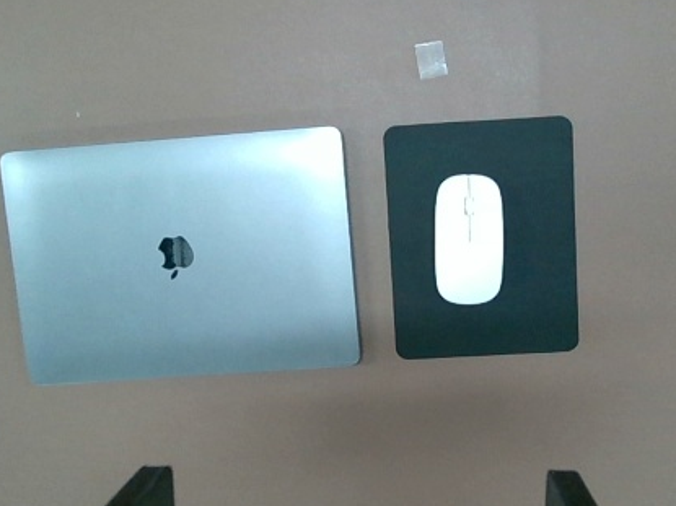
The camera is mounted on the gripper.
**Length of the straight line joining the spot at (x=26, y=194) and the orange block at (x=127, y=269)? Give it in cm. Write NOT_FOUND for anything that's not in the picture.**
NOT_FOUND

**Distance from camera to the white mouse: does it exceed 90 centimeters? (Y/N)
Write NOT_FOUND for anything that's not in the picture.**
N

**Has the spot at (x=140, y=259) got more than 30 centimeters of space between it and the camera? (Y/N)**
Y

**need distance the spot at (x=245, y=497) to the spot at (x=406, y=10)
Give it in cm.**
46.4 centimeters

**How far does the closed silver laptop at (x=179, y=256) lie from the point of view of this shot? Give it in cm. Write NOT_FOUND for anything that's not in the picture.**
57.2 centimeters

